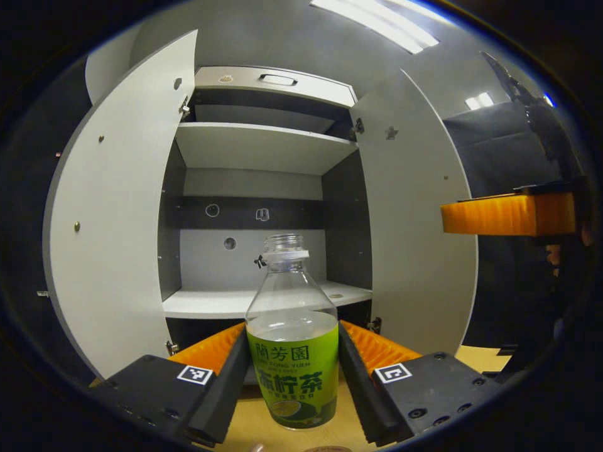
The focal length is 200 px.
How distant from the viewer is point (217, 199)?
1.985 ft

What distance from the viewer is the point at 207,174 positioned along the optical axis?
602 mm

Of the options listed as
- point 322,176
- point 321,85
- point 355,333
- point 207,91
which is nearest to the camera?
point 355,333

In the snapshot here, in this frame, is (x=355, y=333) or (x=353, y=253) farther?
(x=353, y=253)

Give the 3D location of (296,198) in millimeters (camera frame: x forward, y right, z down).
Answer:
(702, -16, -110)

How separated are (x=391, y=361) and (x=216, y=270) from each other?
1.964 ft

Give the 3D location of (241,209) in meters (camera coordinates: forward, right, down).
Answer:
(0.631, -0.195, -0.062)

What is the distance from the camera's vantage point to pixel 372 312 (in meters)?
0.437

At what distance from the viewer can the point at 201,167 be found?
59.6 centimetres

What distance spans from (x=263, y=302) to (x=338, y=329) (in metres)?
0.058

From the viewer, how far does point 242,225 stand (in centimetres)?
62.6

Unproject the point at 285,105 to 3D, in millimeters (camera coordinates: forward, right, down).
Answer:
(509, -44, -419)

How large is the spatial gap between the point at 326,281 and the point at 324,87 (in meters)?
0.750

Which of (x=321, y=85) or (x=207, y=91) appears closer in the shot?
(x=207, y=91)

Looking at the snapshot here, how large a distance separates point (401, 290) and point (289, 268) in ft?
1.130

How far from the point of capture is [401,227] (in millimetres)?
379

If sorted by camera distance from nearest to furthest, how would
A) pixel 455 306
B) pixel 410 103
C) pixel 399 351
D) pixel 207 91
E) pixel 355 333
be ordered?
pixel 399 351
pixel 355 333
pixel 455 306
pixel 410 103
pixel 207 91

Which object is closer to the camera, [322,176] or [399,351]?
[399,351]

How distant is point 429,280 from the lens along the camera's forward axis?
0.301 metres

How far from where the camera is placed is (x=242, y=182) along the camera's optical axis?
0.642 metres

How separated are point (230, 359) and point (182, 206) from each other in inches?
23.85

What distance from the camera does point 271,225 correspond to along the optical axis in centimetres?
66.1
